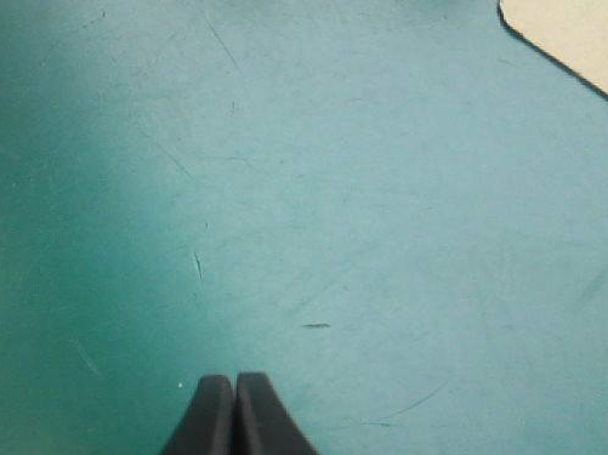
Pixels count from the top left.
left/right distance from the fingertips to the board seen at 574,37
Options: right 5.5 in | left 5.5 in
right 5.5 in
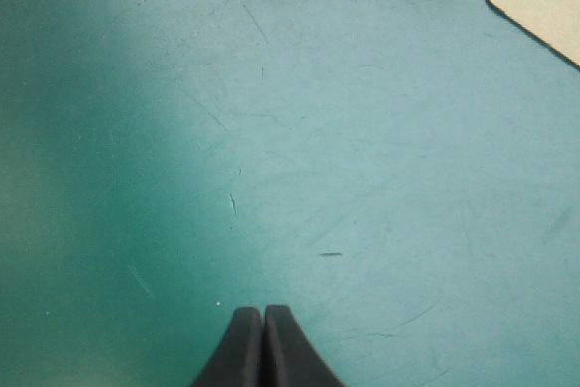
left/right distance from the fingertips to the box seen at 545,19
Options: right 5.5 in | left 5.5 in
right 5.5 in
